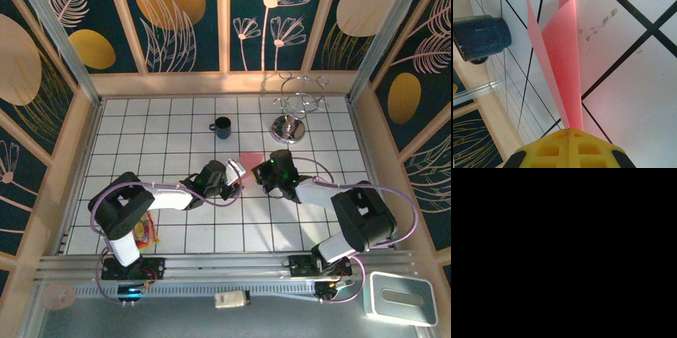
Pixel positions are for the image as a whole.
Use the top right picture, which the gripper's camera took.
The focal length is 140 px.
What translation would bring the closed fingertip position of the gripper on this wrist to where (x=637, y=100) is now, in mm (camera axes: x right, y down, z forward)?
(51, -24, 7)

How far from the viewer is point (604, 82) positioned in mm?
119

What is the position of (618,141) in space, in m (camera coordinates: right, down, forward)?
(0.052, 0.055, 0.135)

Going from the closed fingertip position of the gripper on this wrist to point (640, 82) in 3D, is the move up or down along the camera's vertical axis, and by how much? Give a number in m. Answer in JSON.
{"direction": "up", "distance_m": 0.037}

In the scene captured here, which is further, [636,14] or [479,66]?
[479,66]

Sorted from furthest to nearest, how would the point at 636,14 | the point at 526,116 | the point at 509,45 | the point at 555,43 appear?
the point at 526,116 → the point at 509,45 → the point at 555,43 → the point at 636,14

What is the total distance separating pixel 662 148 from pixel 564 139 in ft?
0.257

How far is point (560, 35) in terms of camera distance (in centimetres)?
13.2

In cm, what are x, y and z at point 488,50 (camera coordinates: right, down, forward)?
(-12.6, -5.7, 22.5)

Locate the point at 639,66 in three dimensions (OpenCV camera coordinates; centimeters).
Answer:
(4.9, -1.2, 9.0)

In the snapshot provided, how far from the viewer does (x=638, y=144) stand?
0.117m

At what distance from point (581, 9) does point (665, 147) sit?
12.0 centimetres

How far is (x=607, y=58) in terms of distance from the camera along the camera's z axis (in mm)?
106

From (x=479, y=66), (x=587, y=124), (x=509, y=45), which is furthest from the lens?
(x=479, y=66)

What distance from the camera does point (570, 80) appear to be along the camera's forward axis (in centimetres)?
14.7

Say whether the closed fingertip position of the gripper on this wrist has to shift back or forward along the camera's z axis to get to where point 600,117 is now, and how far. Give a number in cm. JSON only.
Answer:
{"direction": "forward", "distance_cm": 4.8}

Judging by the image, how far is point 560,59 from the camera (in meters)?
0.144

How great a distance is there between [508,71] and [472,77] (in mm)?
436

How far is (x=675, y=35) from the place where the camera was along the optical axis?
6.9 cm

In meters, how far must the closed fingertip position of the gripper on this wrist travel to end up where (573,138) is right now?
0.020

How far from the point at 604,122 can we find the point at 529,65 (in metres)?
0.152

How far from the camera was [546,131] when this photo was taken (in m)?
0.303

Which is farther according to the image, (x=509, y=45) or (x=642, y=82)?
(x=509, y=45)

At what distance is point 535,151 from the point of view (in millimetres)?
65

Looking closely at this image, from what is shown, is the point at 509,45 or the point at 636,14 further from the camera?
the point at 509,45

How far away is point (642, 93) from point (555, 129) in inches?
7.47

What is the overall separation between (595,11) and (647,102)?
0.244 feet
